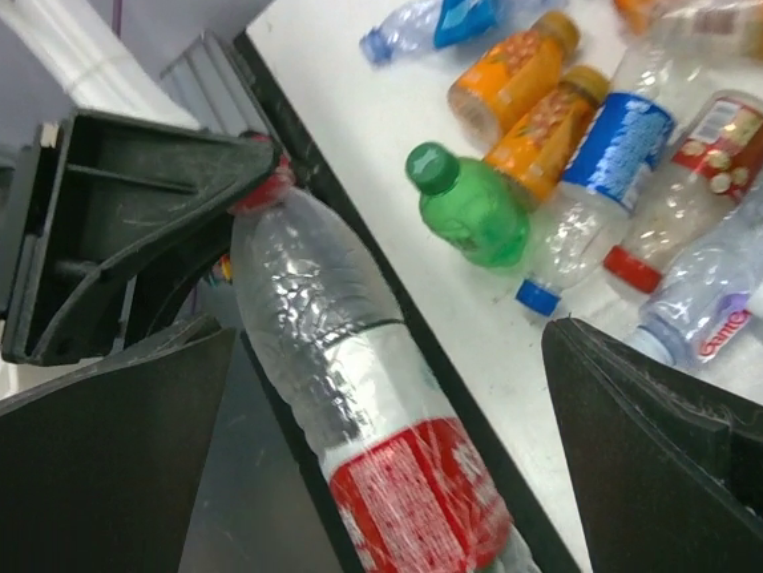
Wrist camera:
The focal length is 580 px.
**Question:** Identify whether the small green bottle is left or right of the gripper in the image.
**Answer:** Right

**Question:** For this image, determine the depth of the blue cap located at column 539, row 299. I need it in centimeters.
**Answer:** 42.4 centimeters

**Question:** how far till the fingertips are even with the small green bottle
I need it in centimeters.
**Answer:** 18.4 centimeters

